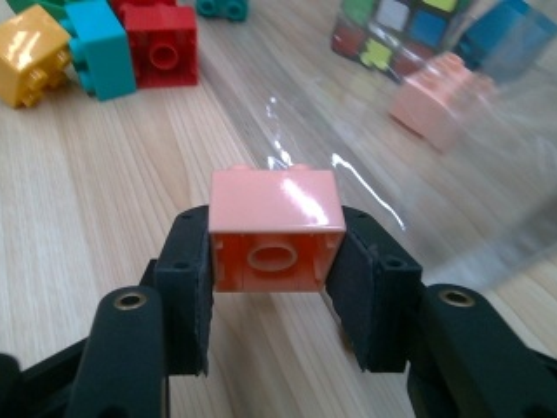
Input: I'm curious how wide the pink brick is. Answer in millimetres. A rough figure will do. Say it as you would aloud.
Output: Thirty millimetres
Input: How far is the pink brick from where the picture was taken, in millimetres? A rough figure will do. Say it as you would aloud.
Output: Eighty-three millimetres
